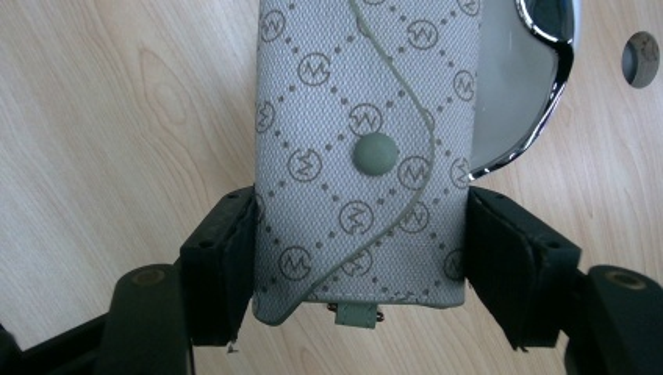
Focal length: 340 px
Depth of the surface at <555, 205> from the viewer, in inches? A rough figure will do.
12 in
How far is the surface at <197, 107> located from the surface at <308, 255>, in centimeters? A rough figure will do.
15 cm
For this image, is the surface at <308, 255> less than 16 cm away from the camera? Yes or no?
Yes
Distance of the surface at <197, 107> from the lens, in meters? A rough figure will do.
0.20 m
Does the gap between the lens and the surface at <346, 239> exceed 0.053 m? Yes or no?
Yes
